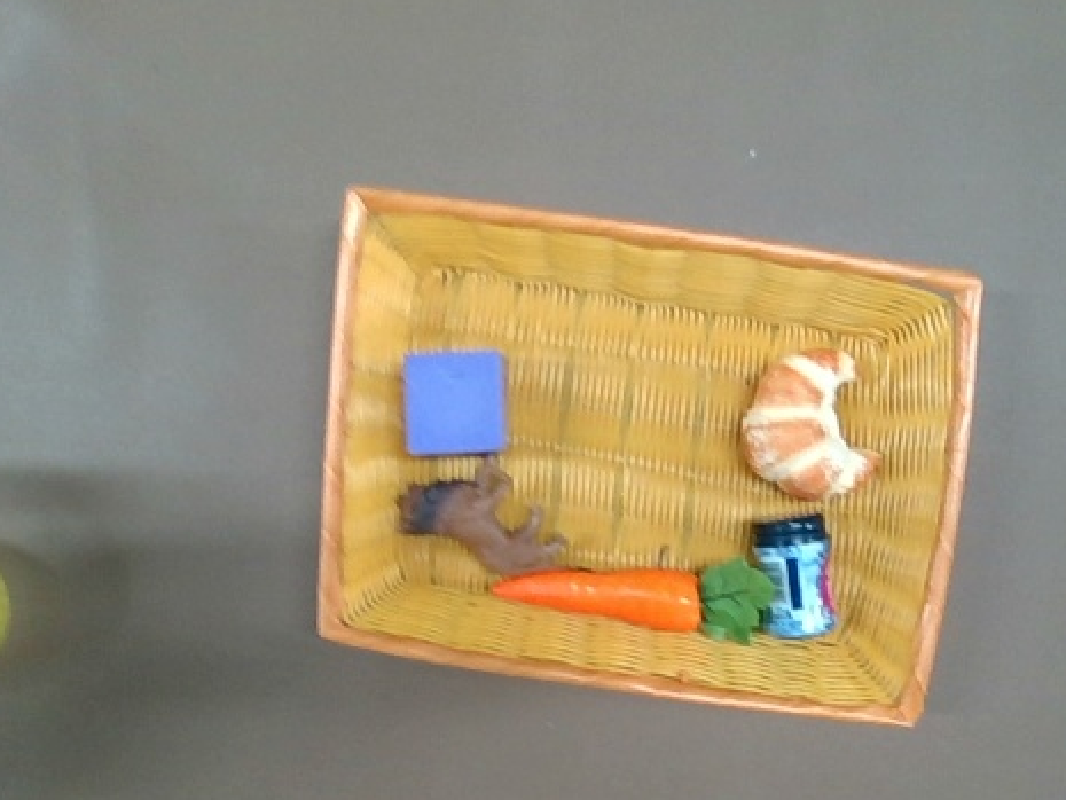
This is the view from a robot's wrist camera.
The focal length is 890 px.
Input: The basket at (638, 333) width?
Output: 38.8 centimeters
Input: For the log: distance between the carrot at (645, 597) and the basket at (638, 333)?
Output: 17.7 centimeters
Input: Say the depth of the basket at (638, 333).
Output: 59.9 centimeters
Input: Tell me how far into the scene the carrot at (645, 597) sits, measured from the camera.
Output: 58.4 centimeters
